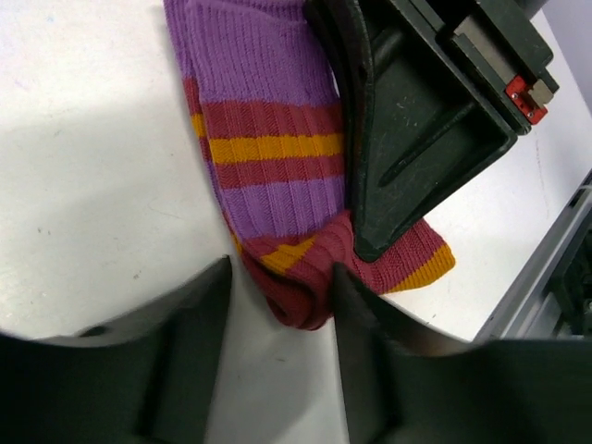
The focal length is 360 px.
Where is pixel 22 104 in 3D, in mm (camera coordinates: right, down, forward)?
(-98, -43, 128)

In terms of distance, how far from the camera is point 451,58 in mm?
127

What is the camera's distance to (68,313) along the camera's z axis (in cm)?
12.1

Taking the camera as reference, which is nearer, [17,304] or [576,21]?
[17,304]

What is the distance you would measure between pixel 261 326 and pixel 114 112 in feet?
0.35

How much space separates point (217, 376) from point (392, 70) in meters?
0.14

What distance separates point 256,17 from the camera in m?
0.16

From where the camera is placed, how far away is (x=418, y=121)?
0.14 meters

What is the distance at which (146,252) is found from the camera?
0.457ft

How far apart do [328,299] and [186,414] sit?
0.07 metres

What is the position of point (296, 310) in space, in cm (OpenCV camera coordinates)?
(0.1, 3.4, 14.3)

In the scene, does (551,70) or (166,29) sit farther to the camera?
(551,70)

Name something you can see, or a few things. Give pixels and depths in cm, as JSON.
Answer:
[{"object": "sock", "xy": [265, 139], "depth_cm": 15.7}]

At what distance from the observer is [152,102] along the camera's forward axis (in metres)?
0.15

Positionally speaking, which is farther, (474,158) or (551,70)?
(551,70)

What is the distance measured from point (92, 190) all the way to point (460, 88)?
0.14m

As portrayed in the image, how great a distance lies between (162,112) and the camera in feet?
0.52

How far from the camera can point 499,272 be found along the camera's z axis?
0.28 m
